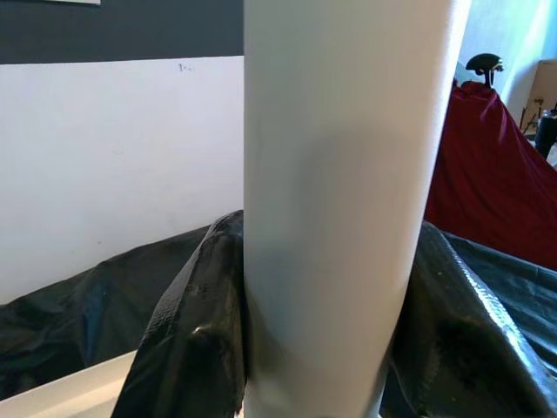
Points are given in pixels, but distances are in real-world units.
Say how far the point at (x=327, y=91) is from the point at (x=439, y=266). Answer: 4 cm
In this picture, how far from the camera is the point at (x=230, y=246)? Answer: 7 cm
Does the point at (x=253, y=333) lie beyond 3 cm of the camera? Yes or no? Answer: yes
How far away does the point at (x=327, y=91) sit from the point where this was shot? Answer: 5 cm
